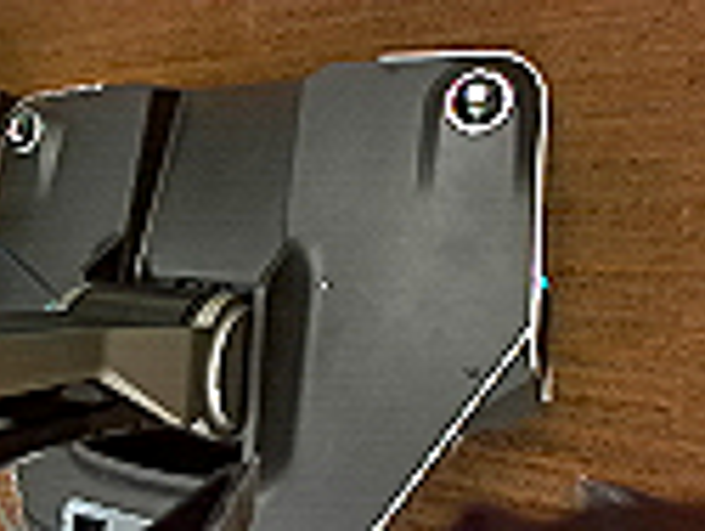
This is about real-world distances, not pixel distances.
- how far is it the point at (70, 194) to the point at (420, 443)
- 18.8 inches
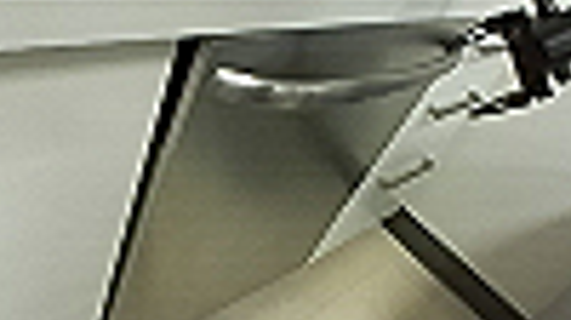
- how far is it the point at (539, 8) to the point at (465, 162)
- 34.7 inches
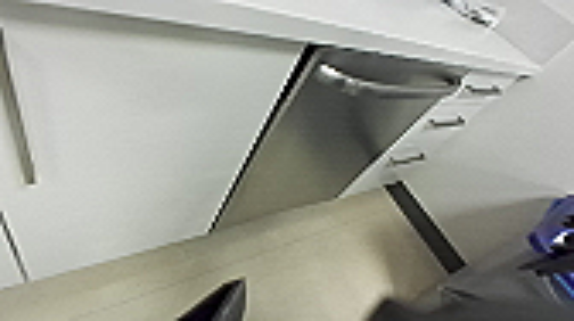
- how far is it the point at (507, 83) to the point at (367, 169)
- 25.1 inches
